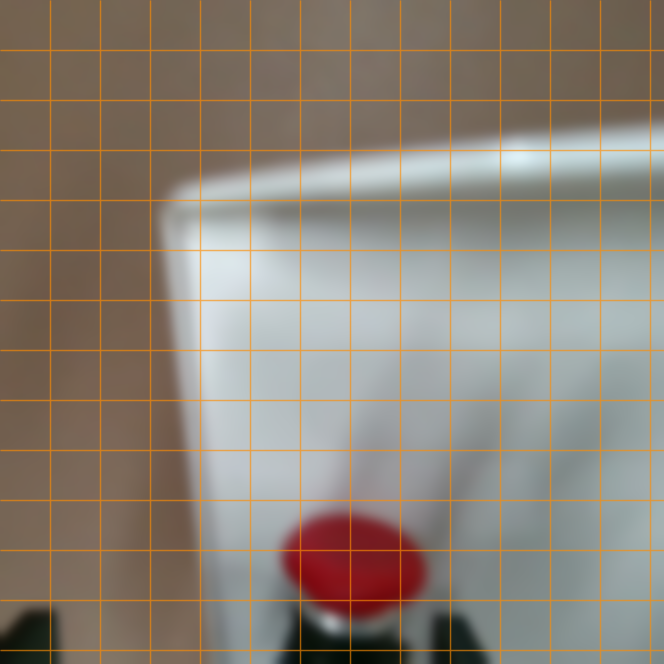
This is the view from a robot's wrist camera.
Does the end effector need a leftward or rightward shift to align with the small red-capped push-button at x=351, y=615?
Right, judging by the image.

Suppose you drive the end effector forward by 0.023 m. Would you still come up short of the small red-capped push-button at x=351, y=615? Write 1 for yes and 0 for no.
0

